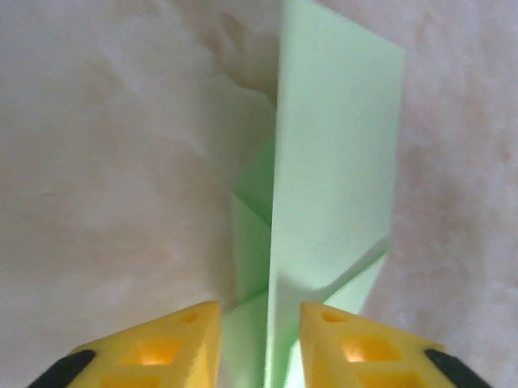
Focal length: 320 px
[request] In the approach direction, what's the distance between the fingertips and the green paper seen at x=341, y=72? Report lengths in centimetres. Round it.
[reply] 8 cm
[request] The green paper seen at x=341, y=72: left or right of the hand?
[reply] Right
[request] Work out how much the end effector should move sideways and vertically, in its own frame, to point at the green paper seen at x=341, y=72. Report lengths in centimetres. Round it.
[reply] Right: 4 cm, up: 6 cm
